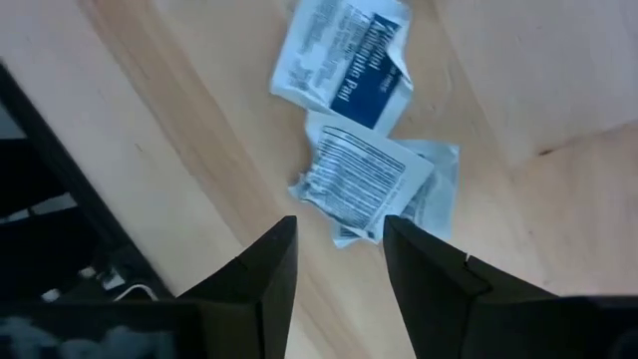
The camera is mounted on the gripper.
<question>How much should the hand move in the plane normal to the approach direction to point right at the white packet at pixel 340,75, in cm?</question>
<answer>Left: 0.2 cm, up: 4.9 cm</answer>
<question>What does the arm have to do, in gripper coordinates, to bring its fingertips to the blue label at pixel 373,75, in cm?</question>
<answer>Right: 0.9 cm, up: 5.0 cm, forward: 2.3 cm</answer>
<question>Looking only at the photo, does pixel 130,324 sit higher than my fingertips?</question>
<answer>No</answer>
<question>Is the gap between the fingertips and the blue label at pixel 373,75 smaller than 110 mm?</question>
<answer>Yes</answer>
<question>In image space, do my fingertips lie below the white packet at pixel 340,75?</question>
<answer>Yes</answer>
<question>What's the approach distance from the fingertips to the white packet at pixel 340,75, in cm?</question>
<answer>About 2.6 cm</answer>
